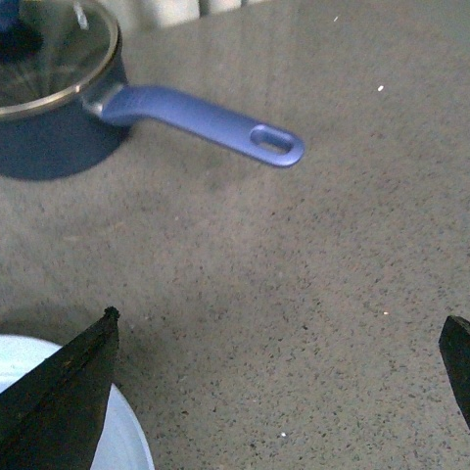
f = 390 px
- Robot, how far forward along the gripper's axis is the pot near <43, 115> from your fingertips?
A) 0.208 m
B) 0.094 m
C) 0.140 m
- A
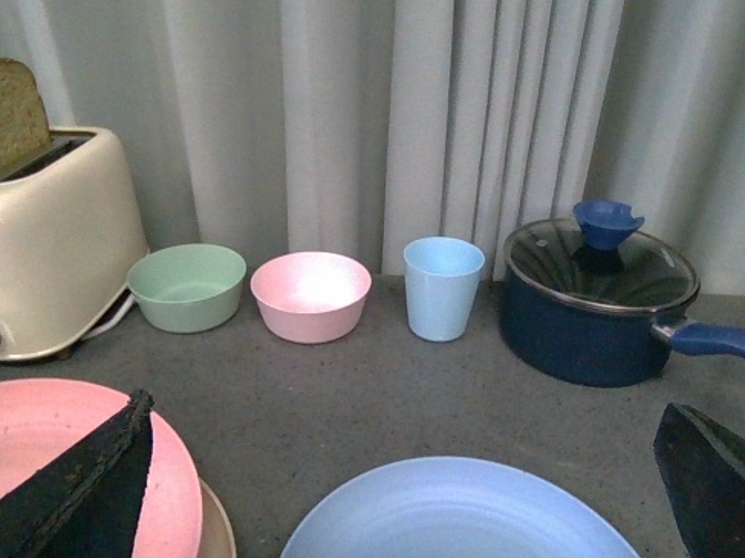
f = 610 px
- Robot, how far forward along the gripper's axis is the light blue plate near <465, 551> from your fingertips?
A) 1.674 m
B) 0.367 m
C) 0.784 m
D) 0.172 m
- D
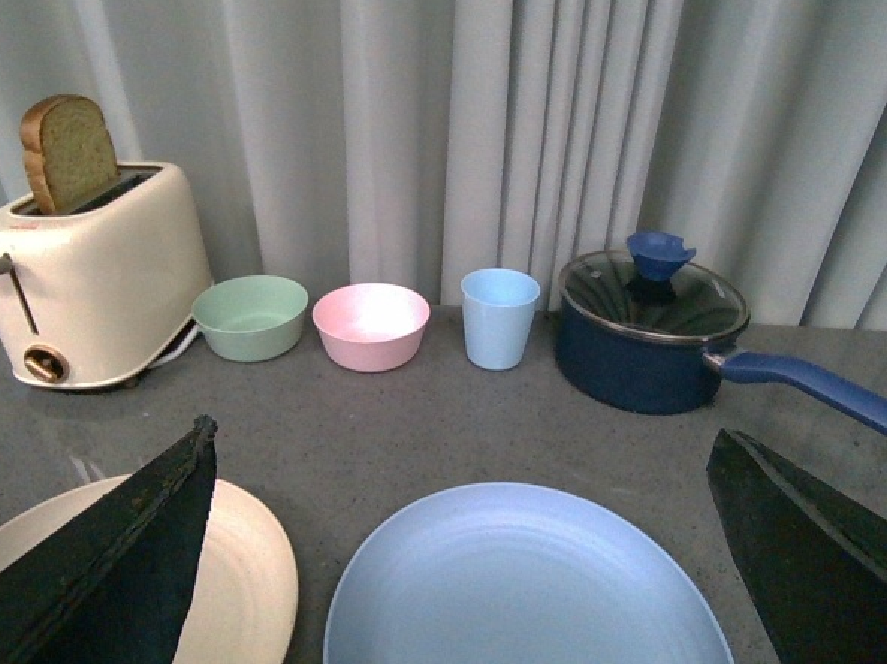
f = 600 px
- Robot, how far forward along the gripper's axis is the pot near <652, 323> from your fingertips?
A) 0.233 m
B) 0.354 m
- B
